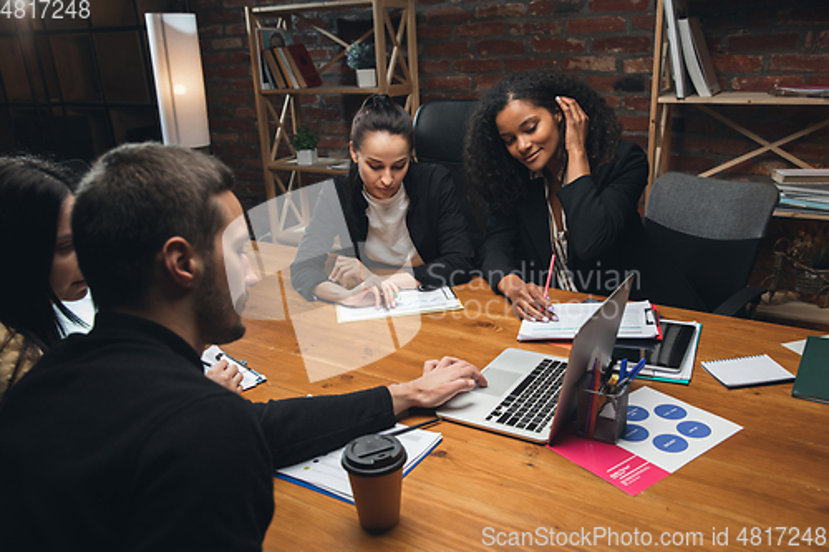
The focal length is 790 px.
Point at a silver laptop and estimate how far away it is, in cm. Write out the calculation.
Position in the image: (539, 380)
Edge pixels: (475, 426), (632, 280)
Size in the image = √((632 − 475)² + (426 − 280)²) = 214 px
Physical size ≈ 39.8 cm
Distance from the camera = focal length × physical size ÷ size in the image = 790 × 39.8 ÷ 214 = 146.9 cm
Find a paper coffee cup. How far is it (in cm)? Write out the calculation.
Position in the image: (375, 479)
Edge pixels: (372, 435), (380, 531)
Size in the image = √((380 − 372)² + (531 − 435)²) = 96 px
Physical size ≈ 14.1 cm
Distance from the camera = focal length × physical size ÷ size in the image = 790 × 14.1 ÷ 96 = 116.0 cm
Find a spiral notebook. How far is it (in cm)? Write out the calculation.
Position in the image: (746, 372)
Edge pixels: (700, 363), (793, 375)
Size in the image = √((793 − 700)² + (375 − 363)²) = 94 px
Physical size ≈ 18.6 cm
Distance from the camera = focal length × physical size ÷ size in the image = 790 × 18.6 ÷ 94 = 156.3 cm
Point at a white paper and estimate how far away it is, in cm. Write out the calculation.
Position in the image: (339, 478)
Edge pixels: (277, 476), (441, 438)
Size in the image = √((441 − 277)² + (476 − 438)²) = 168 px
Physical size ≈ 27.9 cm
Distance from the camera = focal length × physical size ÷ size in the image = 790 × 27.9 ÷ 168 = 131.2 cm
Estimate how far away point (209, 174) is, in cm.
105.6
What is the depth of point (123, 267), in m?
1.006
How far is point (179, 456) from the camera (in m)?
0.897
